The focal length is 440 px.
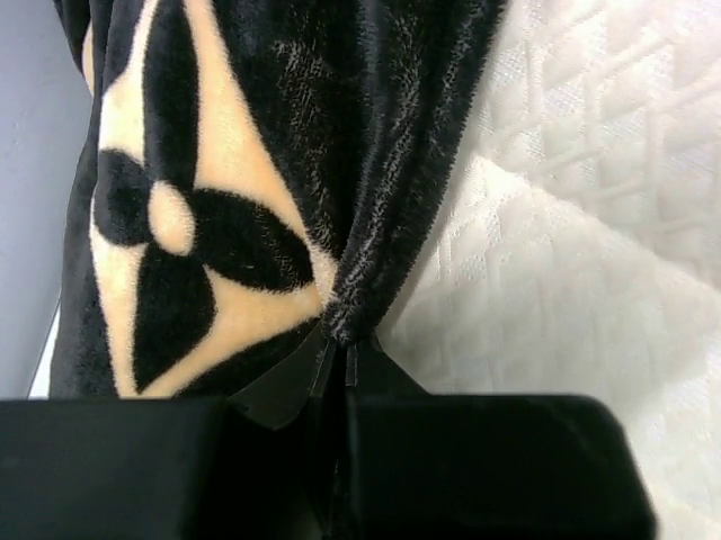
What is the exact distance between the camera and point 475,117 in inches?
4.71

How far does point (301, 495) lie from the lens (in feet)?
0.206

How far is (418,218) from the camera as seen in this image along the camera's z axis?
12.7 cm

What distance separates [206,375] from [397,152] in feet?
0.319

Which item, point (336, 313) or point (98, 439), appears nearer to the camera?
point (98, 439)

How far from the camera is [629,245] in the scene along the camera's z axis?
100 mm

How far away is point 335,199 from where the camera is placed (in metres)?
0.137

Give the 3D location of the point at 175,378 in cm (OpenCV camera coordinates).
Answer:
(-6.5, 3.7, 15.4)

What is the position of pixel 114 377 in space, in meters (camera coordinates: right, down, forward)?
(-0.093, 0.039, 0.164)

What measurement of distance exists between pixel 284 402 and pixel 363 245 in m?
0.060

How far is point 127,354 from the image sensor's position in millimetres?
161

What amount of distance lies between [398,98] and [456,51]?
0.021m

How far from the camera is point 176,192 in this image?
0.496 ft

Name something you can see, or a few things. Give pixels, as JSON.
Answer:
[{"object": "pillow", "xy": [563, 281]}]

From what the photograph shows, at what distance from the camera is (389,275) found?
0.127 metres

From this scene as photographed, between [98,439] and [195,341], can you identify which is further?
[195,341]

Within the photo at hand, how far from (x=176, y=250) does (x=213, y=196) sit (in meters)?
0.025

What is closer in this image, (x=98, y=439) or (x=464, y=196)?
(x=98, y=439)
